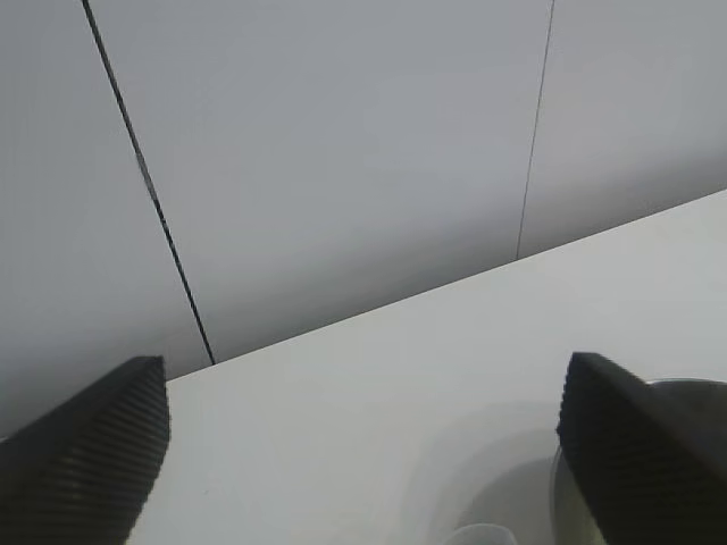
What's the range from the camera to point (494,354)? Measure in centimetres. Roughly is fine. 56
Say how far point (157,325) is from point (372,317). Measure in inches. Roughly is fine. 8
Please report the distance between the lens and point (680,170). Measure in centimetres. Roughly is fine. 80
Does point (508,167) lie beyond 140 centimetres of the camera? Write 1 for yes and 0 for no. 0
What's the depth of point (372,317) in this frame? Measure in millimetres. 614
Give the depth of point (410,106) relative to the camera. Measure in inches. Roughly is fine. 22
